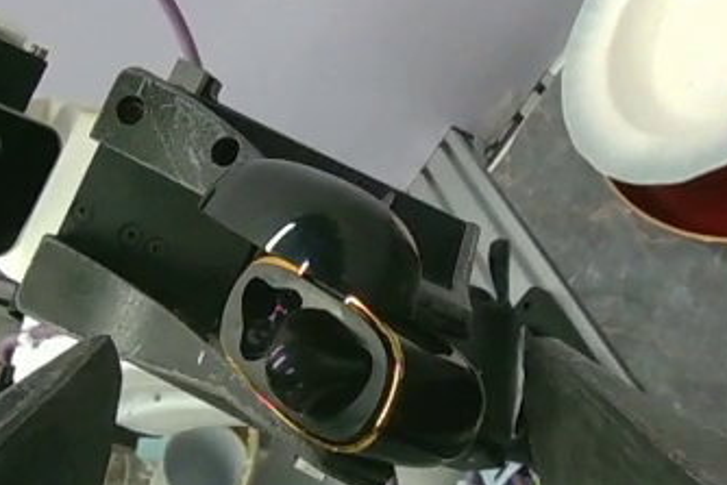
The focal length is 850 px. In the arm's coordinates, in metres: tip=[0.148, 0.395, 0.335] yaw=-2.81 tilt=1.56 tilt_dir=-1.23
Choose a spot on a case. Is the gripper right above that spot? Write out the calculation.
Case: pixel (436, 399)
Where the gripper would land: (322, 355)
Error right in the picture ≈ 0.019 m
Error up in the picture ≈ -0.015 m
Picture right, in the arm's axes = (cos(yaw), sin(yaw)) = (cos(-2.81), sin(-2.81)) = (-0.946, -0.326)
Picture up, in the arm's axes = (-sin(yaw), cos(yaw)) = (0.326, -0.946)
Move = error right × picture right + error up × picture up = 0.019 × (-0.946, -0.326) + (-0.015) × (0.326, -0.946) = (-0.023, 0.008) m
Target = tip + move = (0.148, 0.395) + (-0.023, 0.008) = (0.125, 0.403) m
Distance to move = √((-0.023)² + 0.008²) = 0.024 m
Lined up (within 0.02 m)? 0.024 ≥ 0.02, so no
